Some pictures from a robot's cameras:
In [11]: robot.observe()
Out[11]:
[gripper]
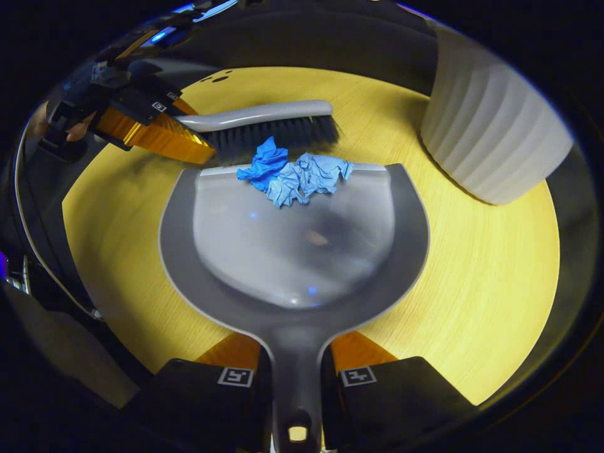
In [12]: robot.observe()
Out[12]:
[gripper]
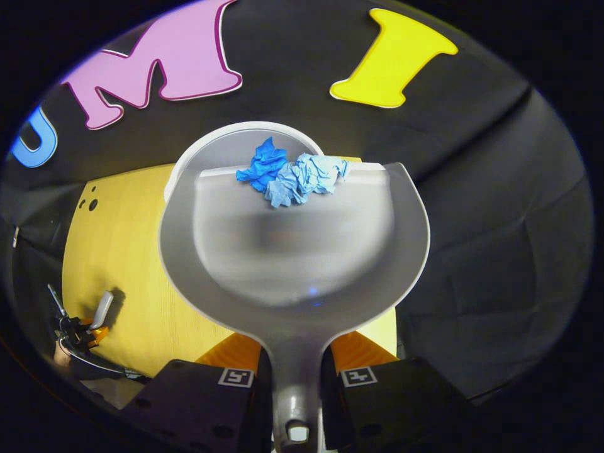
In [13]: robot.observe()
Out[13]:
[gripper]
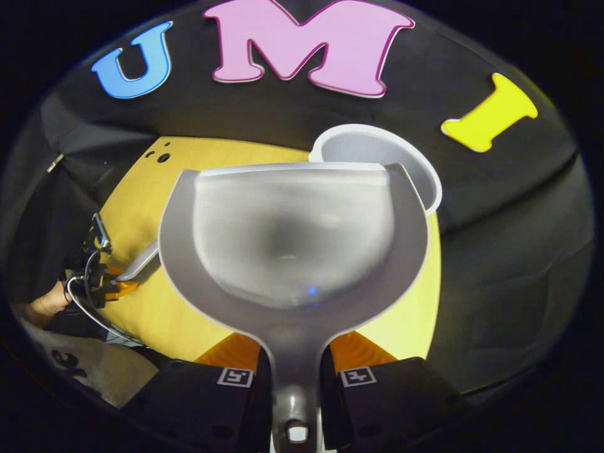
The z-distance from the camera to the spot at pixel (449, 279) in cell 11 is 14.1 centimetres.
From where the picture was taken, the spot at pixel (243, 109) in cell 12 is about 30.9 centimetres away.
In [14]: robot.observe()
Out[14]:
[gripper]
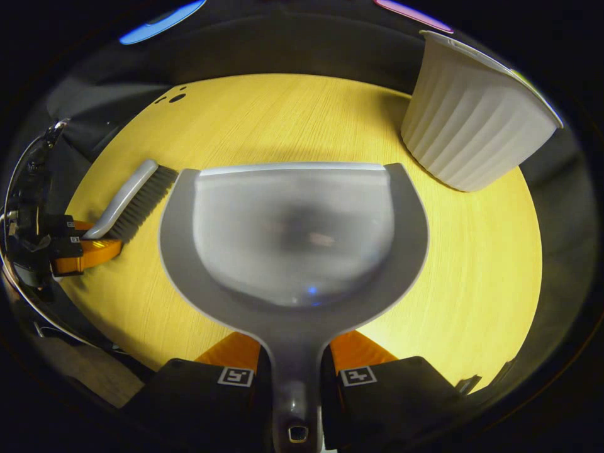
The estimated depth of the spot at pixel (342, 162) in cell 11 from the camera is 17.3 centimetres.
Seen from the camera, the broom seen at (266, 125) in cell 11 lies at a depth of 16.7 centimetres.
